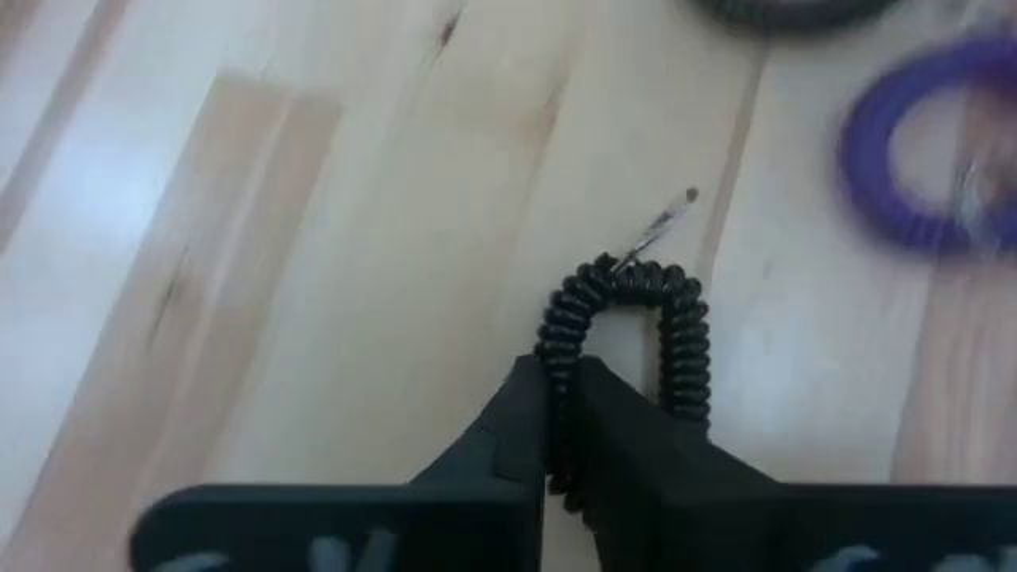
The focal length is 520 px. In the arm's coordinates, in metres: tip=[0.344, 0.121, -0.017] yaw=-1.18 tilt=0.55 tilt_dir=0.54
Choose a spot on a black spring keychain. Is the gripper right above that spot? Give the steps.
Black spring keychain: at (628, 324)
Going straight down, the gripper lands at: (559, 377)
Offset right in the picture ≈ 0.014 m
Offset up in the picture ≈ 0.010 m
Picture right, in the arm's axes = (cos(yaw), sin(yaw)) = (cos(-1.18), sin(-1.18)) = (0.381, -0.925)
Picture up, in the arm's axes = (-sin(yaw), cos(yaw)) = (0.925, 0.381)
Move = offset right × picture right + offset up × picture up = 0.014 × (0.381, -0.925) + 0.010 × (0.925, 0.381) = (0.015, -0.009) m
Target = tip + move = (0.344, 0.121) + (0.015, -0.009) = (0.359, 0.112) m
Length of the move = √(0.015² + (-0.009)²) = 0.017 m
Lined up (within 0.02 m)? 0.017 < 0.02, so yes
